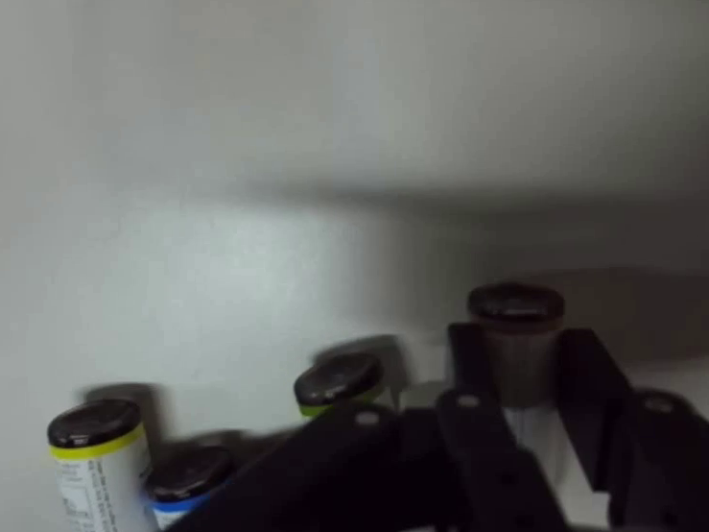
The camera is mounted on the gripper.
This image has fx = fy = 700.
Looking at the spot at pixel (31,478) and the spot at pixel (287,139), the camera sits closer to the spot at pixel (287,139).
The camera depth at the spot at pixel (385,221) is 184 mm.
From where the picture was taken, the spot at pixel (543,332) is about 160 mm away.
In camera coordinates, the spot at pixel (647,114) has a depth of 169 mm.
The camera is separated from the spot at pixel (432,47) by 172 mm.
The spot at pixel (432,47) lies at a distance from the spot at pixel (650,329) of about 92 mm.
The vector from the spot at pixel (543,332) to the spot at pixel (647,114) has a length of 60 mm.
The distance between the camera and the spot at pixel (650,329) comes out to 181 mm.
